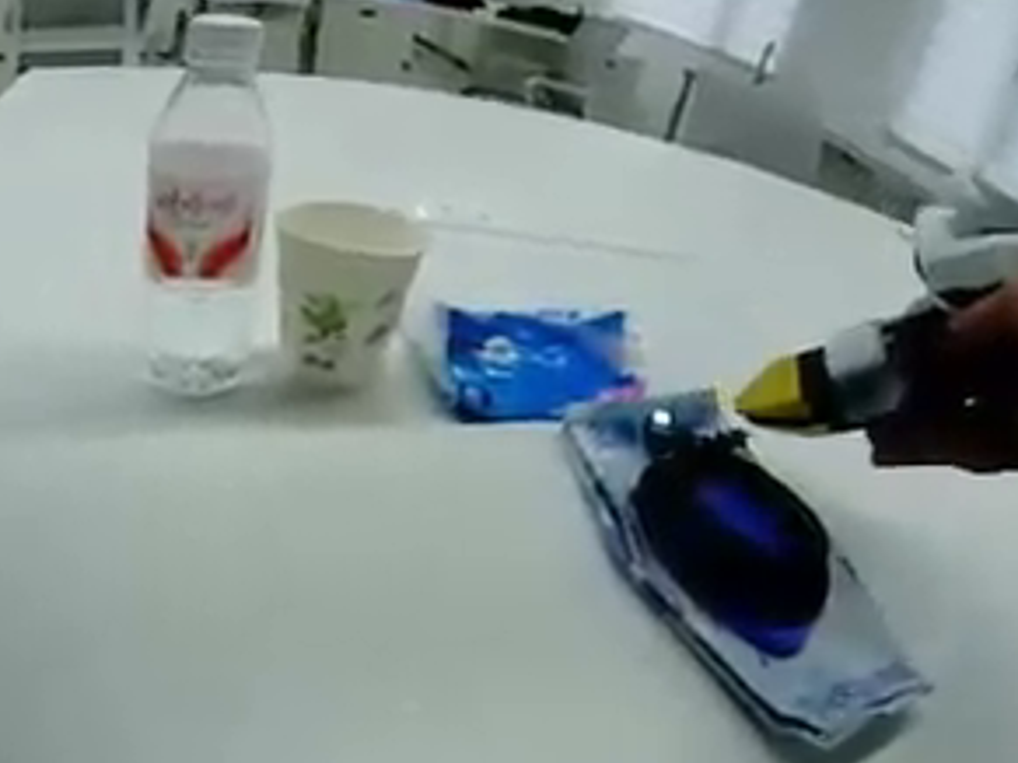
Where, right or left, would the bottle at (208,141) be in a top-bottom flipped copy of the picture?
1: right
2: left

2

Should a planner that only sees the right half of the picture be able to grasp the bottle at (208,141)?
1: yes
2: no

2

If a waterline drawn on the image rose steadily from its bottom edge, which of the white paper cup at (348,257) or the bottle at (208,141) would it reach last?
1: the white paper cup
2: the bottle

2

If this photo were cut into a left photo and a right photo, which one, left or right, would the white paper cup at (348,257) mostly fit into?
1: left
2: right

1

